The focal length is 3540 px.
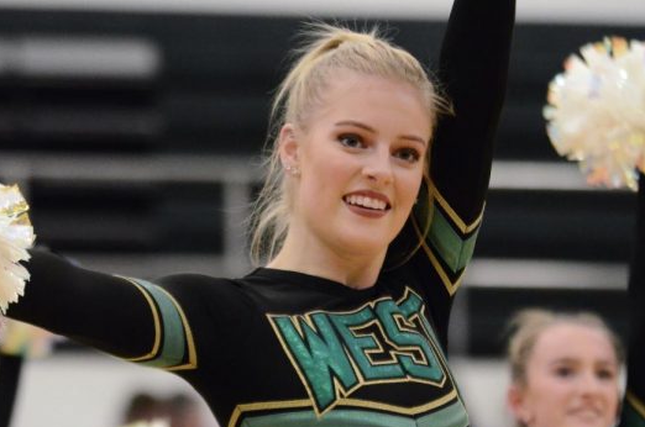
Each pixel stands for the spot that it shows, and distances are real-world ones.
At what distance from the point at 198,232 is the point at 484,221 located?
4.81 ft

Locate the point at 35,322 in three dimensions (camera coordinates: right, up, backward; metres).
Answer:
(-0.33, -0.13, -4.04)

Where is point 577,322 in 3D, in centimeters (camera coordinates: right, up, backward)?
(49, -21, -674)

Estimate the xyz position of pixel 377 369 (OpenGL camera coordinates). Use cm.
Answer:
(7, -20, -447)

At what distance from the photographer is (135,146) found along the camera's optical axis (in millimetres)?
17083

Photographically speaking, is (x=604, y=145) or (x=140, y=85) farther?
(x=140, y=85)

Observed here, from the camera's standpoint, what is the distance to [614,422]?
22.7 feet

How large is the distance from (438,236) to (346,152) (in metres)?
0.33

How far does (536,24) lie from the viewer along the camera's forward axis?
17.0 meters

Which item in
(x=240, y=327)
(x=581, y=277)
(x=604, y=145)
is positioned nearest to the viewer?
(x=240, y=327)

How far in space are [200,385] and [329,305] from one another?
214mm

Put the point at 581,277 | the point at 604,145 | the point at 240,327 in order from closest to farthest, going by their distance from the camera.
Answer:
the point at 240,327 < the point at 604,145 < the point at 581,277

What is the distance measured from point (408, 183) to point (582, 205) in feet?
40.9

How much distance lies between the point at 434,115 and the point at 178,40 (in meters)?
12.4

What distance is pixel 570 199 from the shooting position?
17.0 meters

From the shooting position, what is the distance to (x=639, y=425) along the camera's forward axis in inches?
246

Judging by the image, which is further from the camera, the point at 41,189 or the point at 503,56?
the point at 41,189

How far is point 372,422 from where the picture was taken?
4.38 meters

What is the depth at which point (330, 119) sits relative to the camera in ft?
15.3

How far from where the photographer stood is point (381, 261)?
4.80 metres

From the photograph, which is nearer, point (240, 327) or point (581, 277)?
point (240, 327)

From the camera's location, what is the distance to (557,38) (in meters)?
17.2

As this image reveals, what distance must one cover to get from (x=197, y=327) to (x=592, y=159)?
1850 mm
